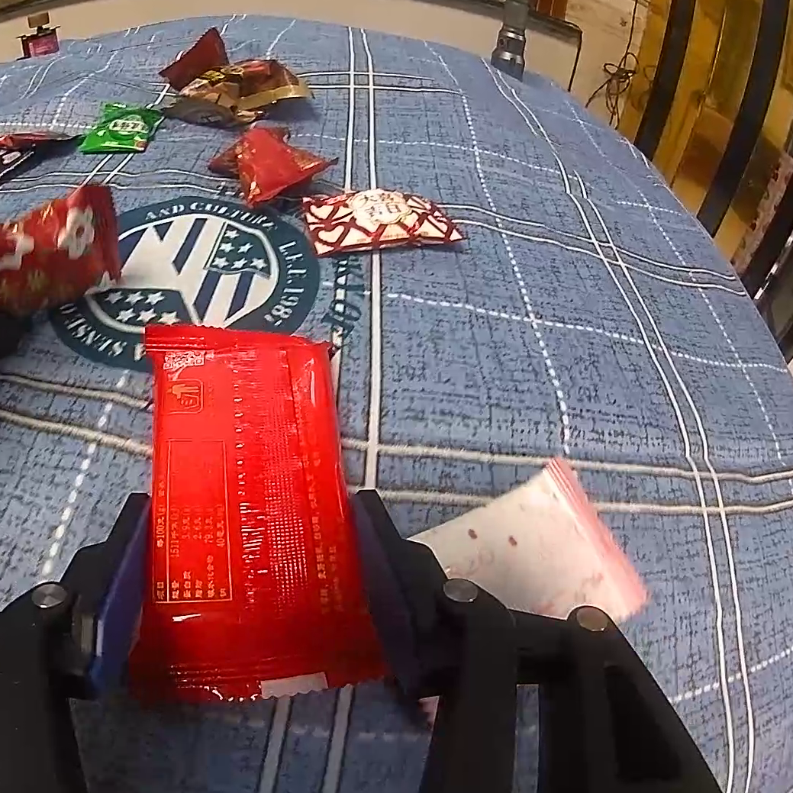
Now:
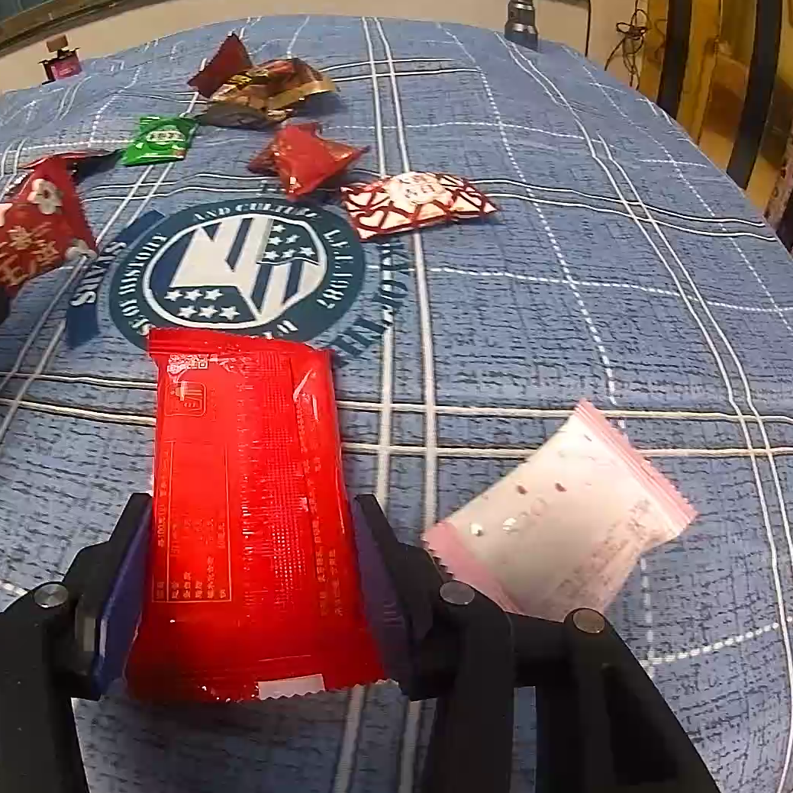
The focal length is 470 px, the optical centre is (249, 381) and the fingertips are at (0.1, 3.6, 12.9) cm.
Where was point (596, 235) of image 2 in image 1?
[563, 273]
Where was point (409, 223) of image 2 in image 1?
[369, 242]
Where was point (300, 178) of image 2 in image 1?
[260, 184]
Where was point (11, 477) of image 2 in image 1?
out of view
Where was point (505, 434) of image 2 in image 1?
[451, 478]
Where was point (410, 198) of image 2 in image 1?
[373, 216]
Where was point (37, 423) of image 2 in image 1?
out of view
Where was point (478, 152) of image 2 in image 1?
[450, 175]
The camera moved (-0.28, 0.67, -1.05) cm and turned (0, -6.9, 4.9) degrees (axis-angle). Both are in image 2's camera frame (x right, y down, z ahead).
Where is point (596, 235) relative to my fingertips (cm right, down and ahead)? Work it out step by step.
Match in image 1: (563, 273)
Lens distortion: too large to triangulate
Depth by eye ~ 18.9 cm
Right of the camera ~ 18.3 cm
Down from the camera ~ -7.7 cm
From the fingertips = (right, down, depth) - fingertips = (18.3, -7.7, 18.9) - (0.1, 3.6, 12.9) = (18.2, -11.3, 6.0) cm
Between the fingers? no
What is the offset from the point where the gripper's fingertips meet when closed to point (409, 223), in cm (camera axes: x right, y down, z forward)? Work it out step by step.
Match in image 1: (369, 242)
Lens distortion: too large to triangulate
Depth by eye ~ 20.2 cm
Right of the camera ~ 7.5 cm
Down from the camera ~ -7.4 cm
From the fingertips = (right, down, depth) - fingertips = (7.5, -7.4, 20.2) - (0.1, 3.6, 12.9) = (7.4, -11.0, 7.3) cm
Between the fingers? no
